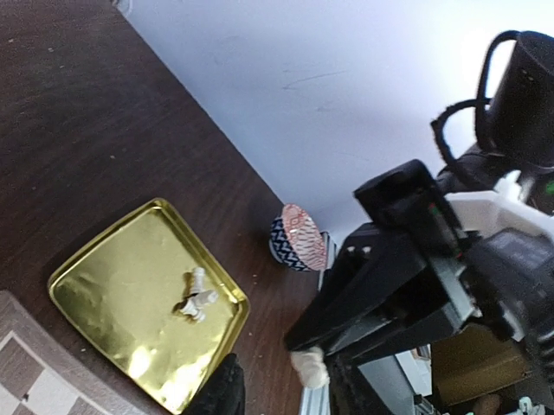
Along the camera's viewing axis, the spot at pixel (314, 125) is 546 millimetres out.
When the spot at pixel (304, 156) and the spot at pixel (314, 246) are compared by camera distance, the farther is the spot at pixel (304, 156).
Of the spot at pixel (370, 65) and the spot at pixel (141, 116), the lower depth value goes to the spot at pixel (141, 116).
